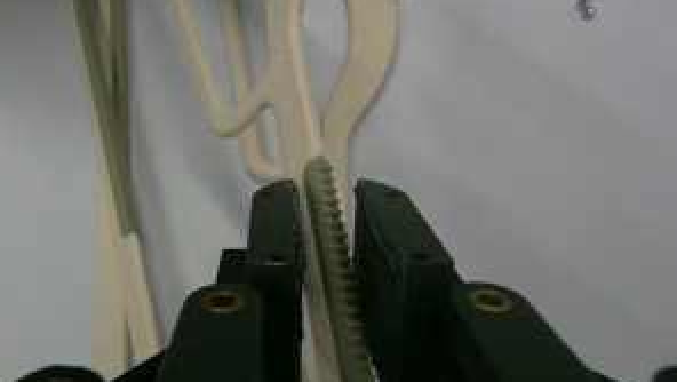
Question: Checking: how far is the surface at 172,255 from my camera right now? Use m. No need to be exact.
Answer: 0.16 m

Question: Which is at less depth: the surface at 12,337 or the surface at 142,97?
Answer: the surface at 12,337

Question: The surface at 12,337 to the surface at 623,83, how far? Use m. No need to be exact.
Answer: 0.23 m

Question: how far apart the surface at 593,40 and the surface at 172,255
Use m. No need to be exact.
Answer: 0.17 m

Question: If I'm looking through this camera, how far away is the surface at 623,83? Use m. No need to be exact.
Answer: 0.19 m

Question: Order the surface at 435,337 and the surface at 593,40 by distance to the camera: which is closest?
Answer: the surface at 435,337

